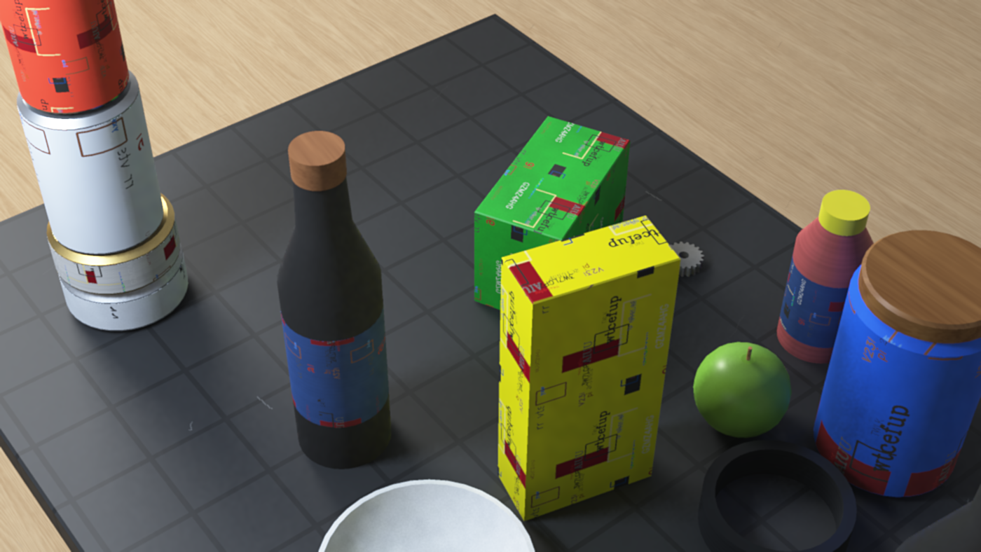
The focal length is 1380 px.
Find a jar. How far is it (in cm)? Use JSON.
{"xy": [904, 365], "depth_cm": 77.5}
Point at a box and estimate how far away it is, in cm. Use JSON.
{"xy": [583, 363], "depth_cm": 76.4}
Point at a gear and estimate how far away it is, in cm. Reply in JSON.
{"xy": [688, 258], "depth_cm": 100.3}
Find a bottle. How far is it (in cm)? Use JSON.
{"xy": [823, 276], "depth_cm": 88.7}
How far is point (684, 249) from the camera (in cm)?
101.0
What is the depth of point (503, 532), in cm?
80.9
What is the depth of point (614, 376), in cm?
78.3
